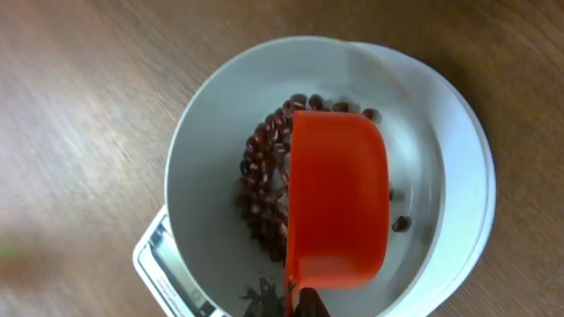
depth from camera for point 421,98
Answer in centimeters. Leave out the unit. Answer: 18.1
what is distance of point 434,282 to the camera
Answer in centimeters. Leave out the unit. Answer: 17.3
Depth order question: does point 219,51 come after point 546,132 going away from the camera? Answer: yep
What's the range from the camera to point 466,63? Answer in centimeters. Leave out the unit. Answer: 20.9
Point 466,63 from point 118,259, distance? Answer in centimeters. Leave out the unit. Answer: 27.6
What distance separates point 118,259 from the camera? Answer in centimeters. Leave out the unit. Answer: 30.5
